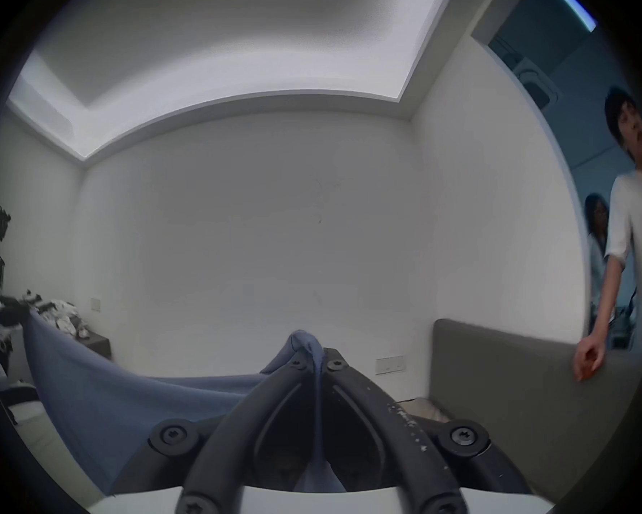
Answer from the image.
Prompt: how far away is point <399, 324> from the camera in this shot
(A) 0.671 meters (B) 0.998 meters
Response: B

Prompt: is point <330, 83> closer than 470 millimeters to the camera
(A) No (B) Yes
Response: A

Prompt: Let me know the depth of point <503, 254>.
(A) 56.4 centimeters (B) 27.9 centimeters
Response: A

